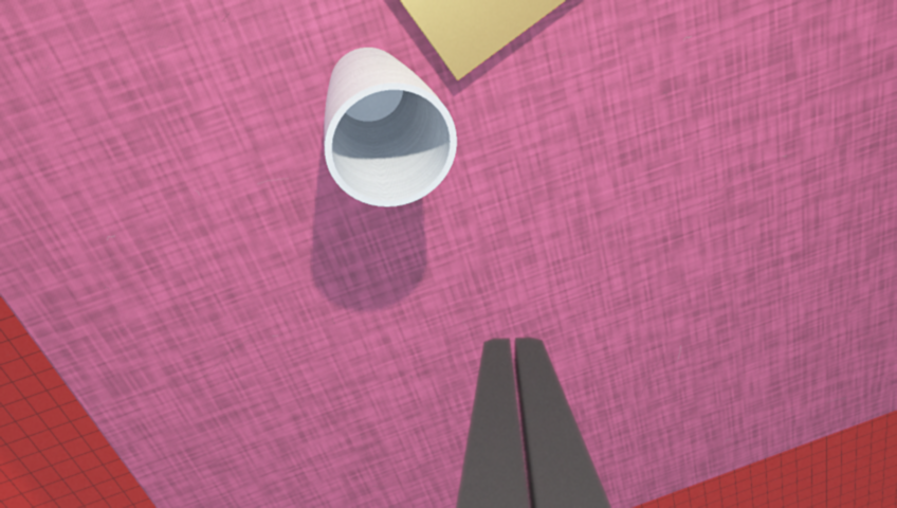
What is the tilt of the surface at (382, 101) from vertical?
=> Around 90°
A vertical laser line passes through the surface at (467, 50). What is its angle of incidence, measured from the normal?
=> Around 0°
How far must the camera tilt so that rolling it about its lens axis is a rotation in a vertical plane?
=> Around 57°
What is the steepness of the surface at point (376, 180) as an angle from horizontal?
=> Around 85°
